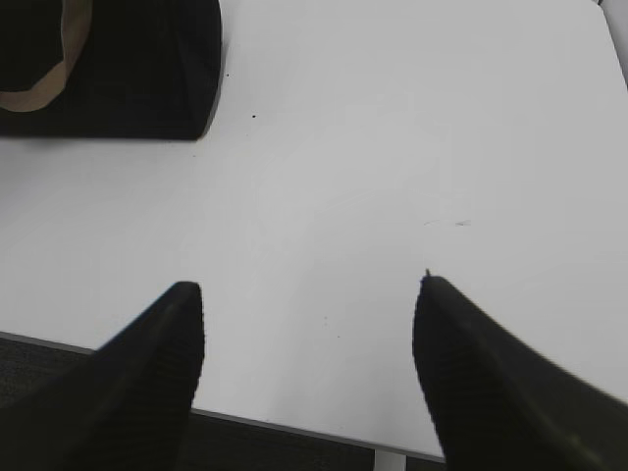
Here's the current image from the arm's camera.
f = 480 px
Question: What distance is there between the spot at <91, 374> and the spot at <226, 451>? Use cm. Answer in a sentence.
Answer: The distance from the spot at <91, 374> to the spot at <226, 451> is 100.4 cm.

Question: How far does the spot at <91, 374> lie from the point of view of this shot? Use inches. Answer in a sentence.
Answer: The range from the camera to the spot at <91, 374> is 3.1 in.

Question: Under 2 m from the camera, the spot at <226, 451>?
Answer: yes

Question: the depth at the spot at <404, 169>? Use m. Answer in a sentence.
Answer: Relative to the camera, the spot at <404, 169> sits at a depth of 0.420 m.

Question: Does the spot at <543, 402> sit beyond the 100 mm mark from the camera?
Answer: no

